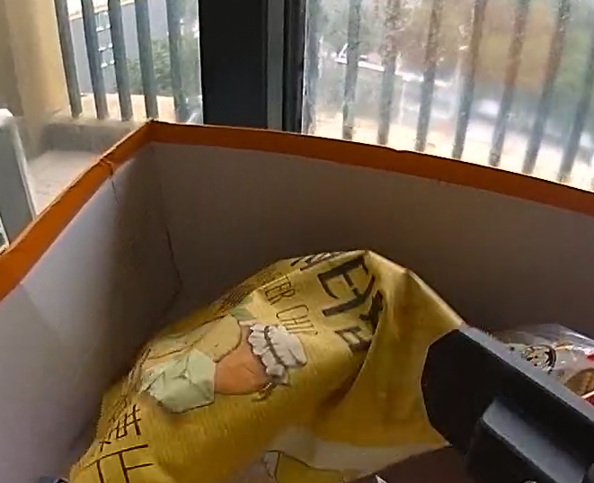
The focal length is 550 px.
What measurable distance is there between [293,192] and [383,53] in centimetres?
31.7

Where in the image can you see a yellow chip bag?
(274, 393)

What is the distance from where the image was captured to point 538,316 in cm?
27.3

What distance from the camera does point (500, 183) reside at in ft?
0.822

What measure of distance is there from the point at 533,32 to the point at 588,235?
0.319 meters

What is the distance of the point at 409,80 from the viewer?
1.791ft

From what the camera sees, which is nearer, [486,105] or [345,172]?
[345,172]

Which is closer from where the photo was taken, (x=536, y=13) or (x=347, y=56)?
(x=536, y=13)

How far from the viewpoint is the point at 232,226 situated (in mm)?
305

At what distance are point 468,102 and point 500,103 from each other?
33mm

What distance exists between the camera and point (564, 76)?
1.610ft

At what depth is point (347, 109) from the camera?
1.913 ft

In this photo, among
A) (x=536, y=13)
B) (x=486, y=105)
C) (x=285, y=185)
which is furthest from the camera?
(x=486, y=105)

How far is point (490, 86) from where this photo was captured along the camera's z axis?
523 mm

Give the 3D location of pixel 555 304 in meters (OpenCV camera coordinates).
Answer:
(0.135, 0.030, 0.266)

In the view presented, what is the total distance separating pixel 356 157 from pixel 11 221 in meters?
1.426

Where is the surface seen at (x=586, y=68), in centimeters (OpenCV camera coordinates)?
(28.1, -18.1, 47.8)

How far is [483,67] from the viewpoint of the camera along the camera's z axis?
1.689 feet
